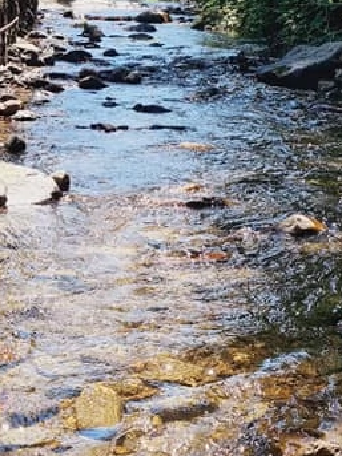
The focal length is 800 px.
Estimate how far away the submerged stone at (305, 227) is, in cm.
637.5
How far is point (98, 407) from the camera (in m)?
3.680
